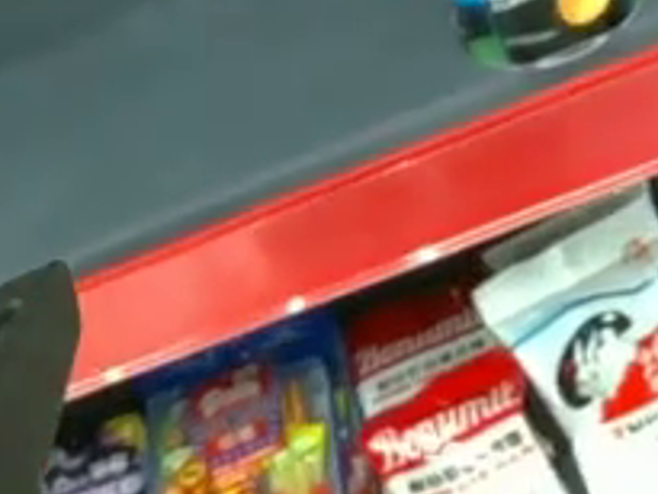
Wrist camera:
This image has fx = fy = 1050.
depth at pixel (x=200, y=104) = 40.4 cm.
estimated 3D distance, pixel (x=200, y=104) to pixel (x=646, y=357) = 38.9 cm.
measured depth of pixel (x=226, y=415) = 78.5 cm.
